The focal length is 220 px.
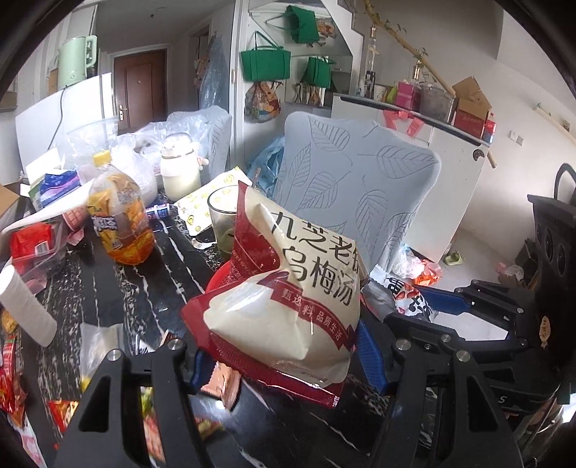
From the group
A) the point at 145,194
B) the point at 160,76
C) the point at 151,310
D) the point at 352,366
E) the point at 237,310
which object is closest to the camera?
the point at 237,310

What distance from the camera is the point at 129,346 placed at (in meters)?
0.214

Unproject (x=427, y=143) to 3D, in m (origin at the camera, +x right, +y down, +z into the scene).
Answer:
(0.871, -0.624, 1.068)

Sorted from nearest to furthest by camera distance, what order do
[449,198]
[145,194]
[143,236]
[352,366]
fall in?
[352,366] → [143,236] → [145,194] → [449,198]

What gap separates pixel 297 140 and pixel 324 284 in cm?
58.7

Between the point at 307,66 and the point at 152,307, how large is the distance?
2.458 m

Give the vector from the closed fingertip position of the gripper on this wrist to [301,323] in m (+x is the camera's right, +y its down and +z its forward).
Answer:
(0.005, -0.008, -0.058)

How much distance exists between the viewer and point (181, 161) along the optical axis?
0.431 meters

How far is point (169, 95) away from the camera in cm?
252.9

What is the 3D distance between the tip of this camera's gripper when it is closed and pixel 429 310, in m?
0.113

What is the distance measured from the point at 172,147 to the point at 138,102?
3520 mm

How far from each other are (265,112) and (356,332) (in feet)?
6.668

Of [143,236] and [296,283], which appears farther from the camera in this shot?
[143,236]

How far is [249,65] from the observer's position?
4.390ft

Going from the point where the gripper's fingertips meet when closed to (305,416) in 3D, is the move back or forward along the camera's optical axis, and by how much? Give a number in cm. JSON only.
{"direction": "forward", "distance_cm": 5.0}

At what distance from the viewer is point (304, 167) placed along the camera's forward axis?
588 millimetres

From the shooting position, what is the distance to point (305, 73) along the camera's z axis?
5.939 ft

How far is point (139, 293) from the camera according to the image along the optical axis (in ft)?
0.927

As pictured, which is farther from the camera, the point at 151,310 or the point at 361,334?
the point at 151,310

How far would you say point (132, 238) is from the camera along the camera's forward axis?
0.289m

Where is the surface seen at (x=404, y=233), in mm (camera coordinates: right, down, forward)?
(275, -25, 468)

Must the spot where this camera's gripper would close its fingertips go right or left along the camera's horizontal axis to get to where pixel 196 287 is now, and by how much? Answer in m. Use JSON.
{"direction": "left", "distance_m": 0.134}

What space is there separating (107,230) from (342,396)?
15.93 inches

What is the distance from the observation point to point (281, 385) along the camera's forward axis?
0.077 m

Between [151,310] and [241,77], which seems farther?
[241,77]

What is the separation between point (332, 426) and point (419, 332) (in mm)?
152

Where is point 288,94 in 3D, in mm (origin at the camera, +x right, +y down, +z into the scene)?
(13, -1541, 1907)
